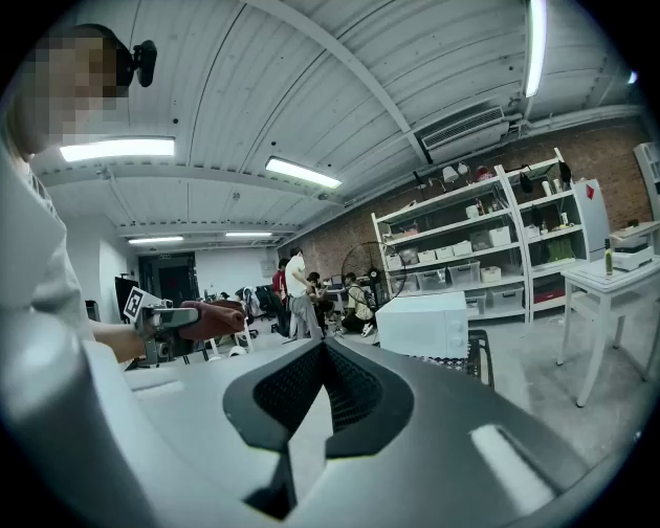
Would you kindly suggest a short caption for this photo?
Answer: Gripper's view of a busy workshop
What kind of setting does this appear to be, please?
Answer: An indoor workshop or lab
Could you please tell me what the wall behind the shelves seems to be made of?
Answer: Brick
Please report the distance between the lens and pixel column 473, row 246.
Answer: 1.60 m
